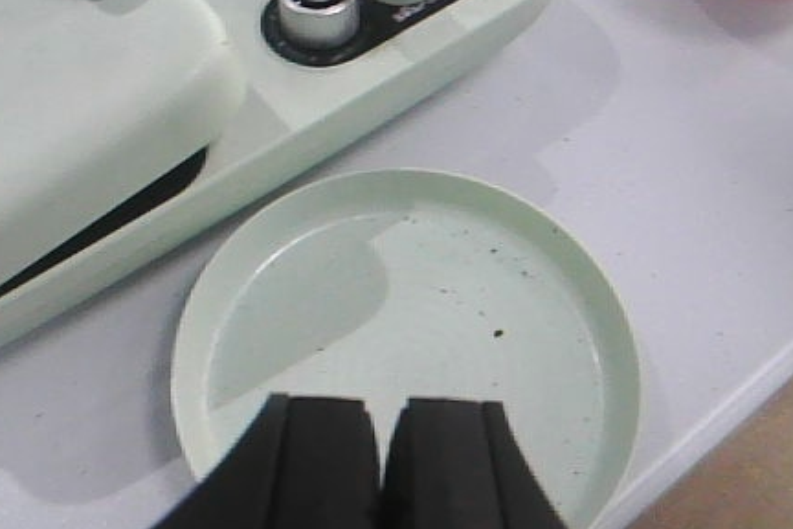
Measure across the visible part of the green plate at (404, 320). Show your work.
True span ≈ 18.5 cm
Edge pixels: (186, 306), (637, 371)
Span in pixels = sqrt((637 - 186)^2 + (371 - 306)^2) = 456 px
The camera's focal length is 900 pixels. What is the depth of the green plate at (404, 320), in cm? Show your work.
Depth = focal length * true span / span in pixels = 900 * 18.5 / 456 = 36.5 cm
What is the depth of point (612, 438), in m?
0.356
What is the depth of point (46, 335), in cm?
38.1
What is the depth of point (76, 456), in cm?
35.5
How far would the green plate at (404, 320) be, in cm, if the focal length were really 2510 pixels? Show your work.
Depth = focal length * true span / span in pixels = 2510 * 18.5 / 456 = 101.8 cm
